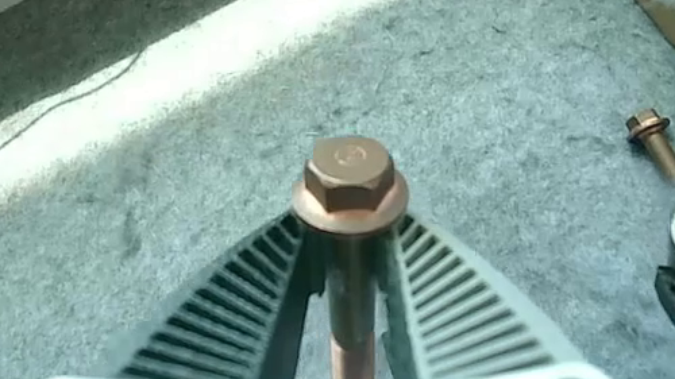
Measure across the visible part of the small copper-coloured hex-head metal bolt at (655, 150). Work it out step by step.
Real size: about 2.9 cm
Opposite edges: (643, 111), (663, 173)
Size in the image = sqrt((663 - 643)^2 + (173 - 111)^2) = 65 px
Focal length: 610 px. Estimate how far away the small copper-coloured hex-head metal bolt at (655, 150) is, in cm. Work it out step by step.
Distance from the camera = focal length * real size / size in the image = 610 * 2.9 / 65 = 27.2 cm
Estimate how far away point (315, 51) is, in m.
0.36
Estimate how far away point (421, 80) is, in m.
0.34
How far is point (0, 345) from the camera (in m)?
0.32
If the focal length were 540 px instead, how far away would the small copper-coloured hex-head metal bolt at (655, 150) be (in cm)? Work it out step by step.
Distance from the camera = focal length * real size / size in the image = 540 * 2.9 / 65 = 24.1 cm
